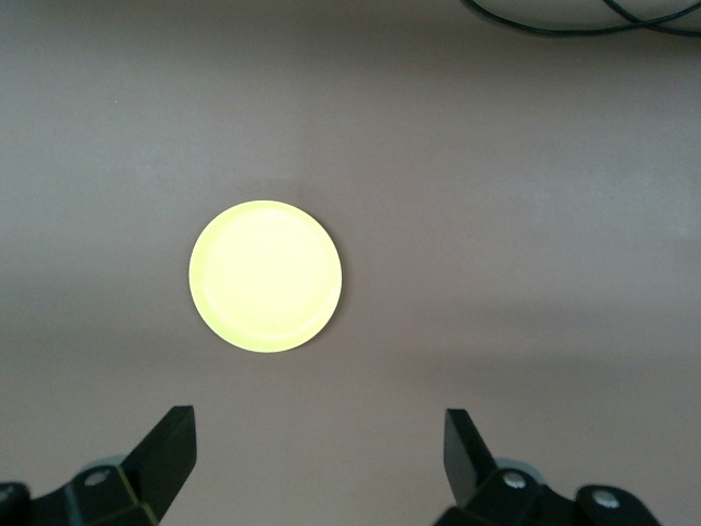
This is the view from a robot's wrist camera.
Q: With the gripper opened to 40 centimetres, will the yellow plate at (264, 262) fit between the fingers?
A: yep
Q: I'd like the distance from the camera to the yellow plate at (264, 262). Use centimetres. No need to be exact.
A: It's roughly 52 centimetres from the lens.
